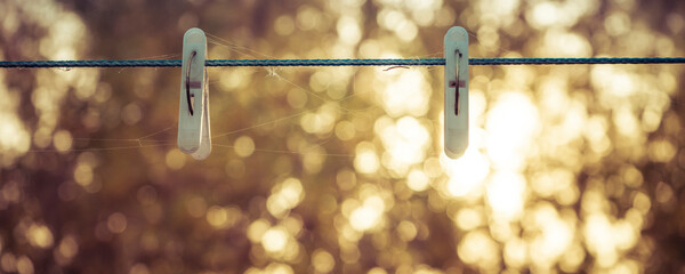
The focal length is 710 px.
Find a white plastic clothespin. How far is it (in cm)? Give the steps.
Location: (194, 97)
Opposite edges: (193, 27), (194, 158)
Size in the image = sqrt((194 - 193)**2 + (158 - 27)**2) = 131 px
Real size ~ 7.4 cm
Distance from the camera = focal length * real size / size in the image = 710 * 7.4 / 131 = 40.1 cm
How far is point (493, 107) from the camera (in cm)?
52.0
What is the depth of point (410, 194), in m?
0.514
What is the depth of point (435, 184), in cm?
51.6
